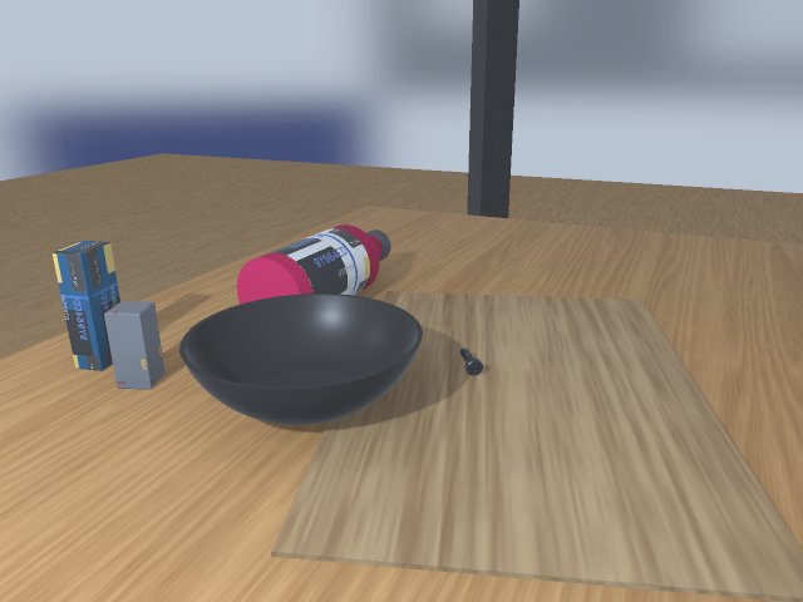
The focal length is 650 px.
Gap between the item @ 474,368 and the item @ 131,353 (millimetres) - 202mm
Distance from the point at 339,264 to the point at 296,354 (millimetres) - 108mm
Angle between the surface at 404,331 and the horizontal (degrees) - 65 degrees
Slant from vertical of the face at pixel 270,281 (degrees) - 0 degrees
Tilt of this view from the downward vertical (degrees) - 70 degrees
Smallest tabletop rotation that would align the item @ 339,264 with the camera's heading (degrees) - 28 degrees
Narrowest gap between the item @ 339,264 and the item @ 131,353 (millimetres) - 87mm
